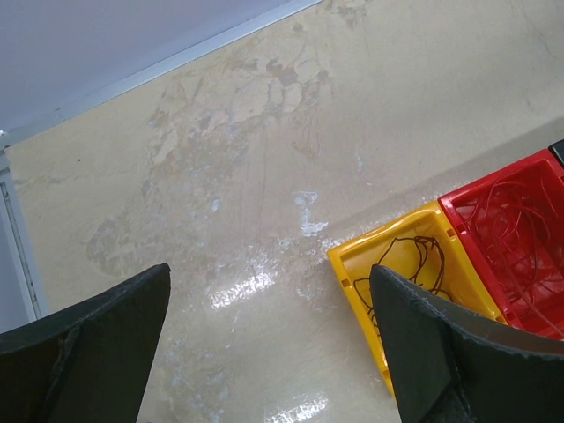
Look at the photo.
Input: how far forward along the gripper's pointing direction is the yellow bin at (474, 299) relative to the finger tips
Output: 7.4 centimeters.
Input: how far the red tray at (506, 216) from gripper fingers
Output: 36.0 centimeters.
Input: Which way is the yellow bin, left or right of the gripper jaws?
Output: Right.
